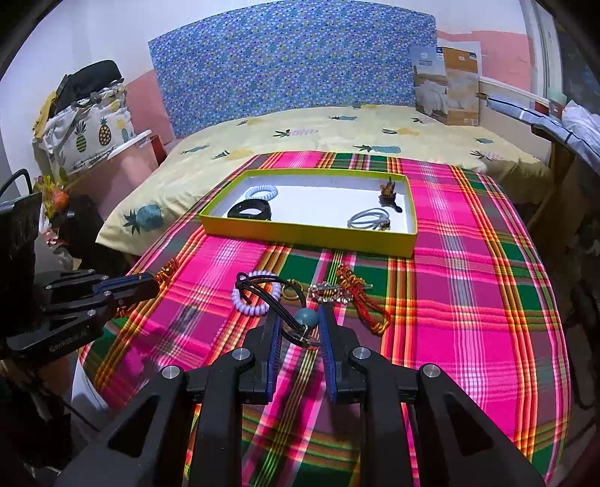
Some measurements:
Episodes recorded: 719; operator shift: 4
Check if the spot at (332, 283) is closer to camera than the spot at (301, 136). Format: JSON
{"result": true}
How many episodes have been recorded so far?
719 episodes have been recorded so far.
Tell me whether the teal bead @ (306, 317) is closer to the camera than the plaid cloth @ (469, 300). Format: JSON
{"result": true}
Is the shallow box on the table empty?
No, it has things in it.
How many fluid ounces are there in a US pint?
There are 16 US fluid ounces in a US pint.
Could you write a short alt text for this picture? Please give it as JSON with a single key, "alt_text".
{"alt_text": "A robot gripper holds a dark band with a teal bead above a table with a bright plaid cloth, near a shallow box and other bands and bracelets."}
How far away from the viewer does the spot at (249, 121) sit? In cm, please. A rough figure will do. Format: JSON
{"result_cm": 123}
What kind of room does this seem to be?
It looks like a bedroom, with a bed behind the table.
